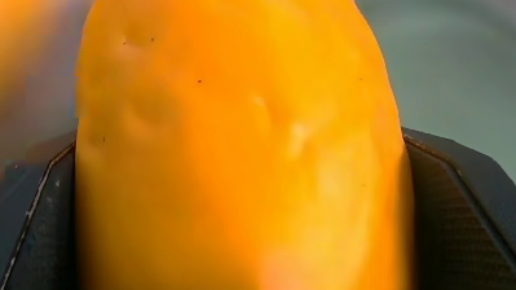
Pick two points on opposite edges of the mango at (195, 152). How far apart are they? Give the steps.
Physical size: about 5.1 cm
Edge pixels: (76, 152), (405, 152)
Size in pixels = 405 - 76 = 329 px
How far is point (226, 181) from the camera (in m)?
0.066
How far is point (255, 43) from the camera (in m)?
0.073
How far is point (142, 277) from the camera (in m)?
0.068
